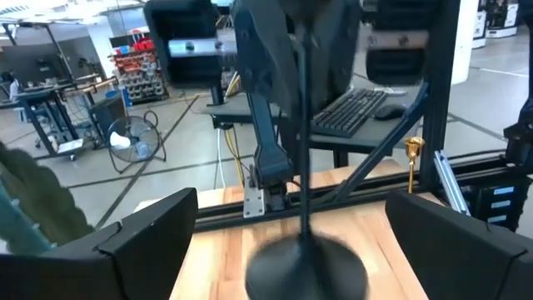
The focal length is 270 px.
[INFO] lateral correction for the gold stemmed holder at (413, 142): Right
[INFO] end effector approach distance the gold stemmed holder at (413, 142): 35.6 cm
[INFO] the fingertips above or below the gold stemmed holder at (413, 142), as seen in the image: Below
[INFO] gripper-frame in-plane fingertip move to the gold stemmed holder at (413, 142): Right 24.4 cm, down 8.9 cm
